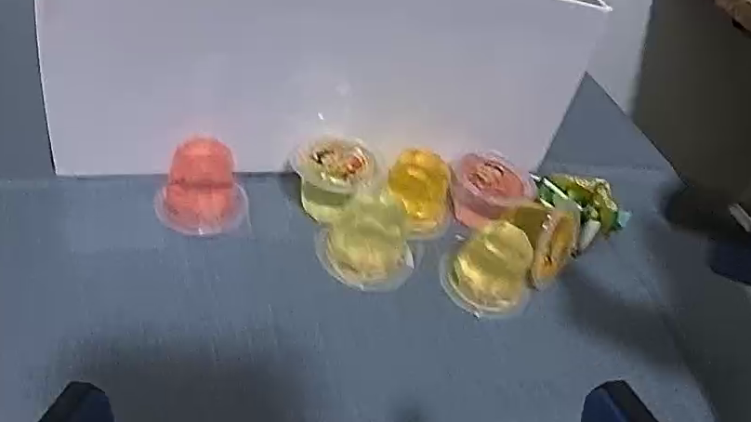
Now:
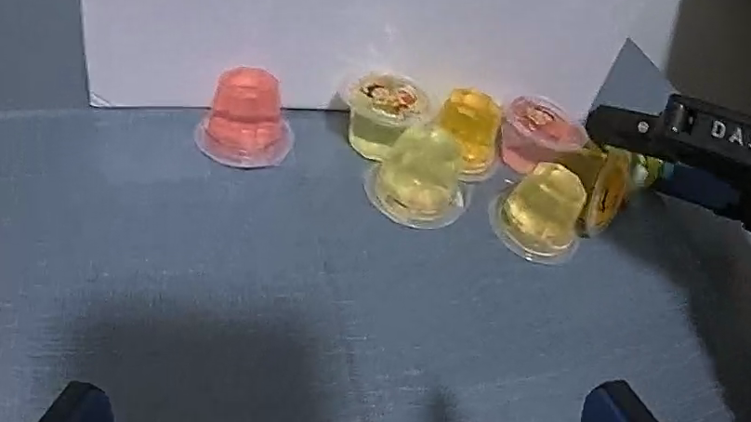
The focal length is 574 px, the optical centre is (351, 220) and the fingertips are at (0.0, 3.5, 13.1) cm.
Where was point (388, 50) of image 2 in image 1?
[337, 113]
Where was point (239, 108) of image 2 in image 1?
[194, 177]
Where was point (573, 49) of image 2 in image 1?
[523, 102]
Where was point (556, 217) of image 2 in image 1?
[506, 271]
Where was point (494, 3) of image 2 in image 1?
[440, 65]
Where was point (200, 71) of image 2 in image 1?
[158, 140]
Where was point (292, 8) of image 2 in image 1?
[240, 80]
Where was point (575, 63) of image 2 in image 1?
[526, 115]
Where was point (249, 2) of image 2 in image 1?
[199, 76]
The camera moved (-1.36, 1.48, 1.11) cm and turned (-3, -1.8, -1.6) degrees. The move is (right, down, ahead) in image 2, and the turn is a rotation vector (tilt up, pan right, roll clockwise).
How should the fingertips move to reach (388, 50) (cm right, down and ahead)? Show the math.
In image 1: (337, 113)
Lens distortion: too large to triangulate
Estimated depth ≈ 27.3 cm
Right of the camera ≈ 1.8 cm
Down from the camera ≈ -8.3 cm
From the fingertips = (right, down, depth) - fingertips = (1.8, -8.3, 27.3) - (0.0, 3.5, 13.1) = (1.8, -11.8, 14.2) cm
Is that point where the fingertips would close? no
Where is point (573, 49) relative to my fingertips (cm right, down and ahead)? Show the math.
In image 1: (523, 102)
Lens distortion: too large to triangulate
Estimated depth ≈ 29.2 cm
Right of the camera ≈ 12.3 cm
Down from the camera ≈ -9.5 cm
From the fingertips = (right, down, depth) - fingertips = (12.3, -9.5, 29.2) - (0.0, 3.5, 13.1) = (12.3, -13.0, 16.1) cm
Is that point where the fingertips would close? no
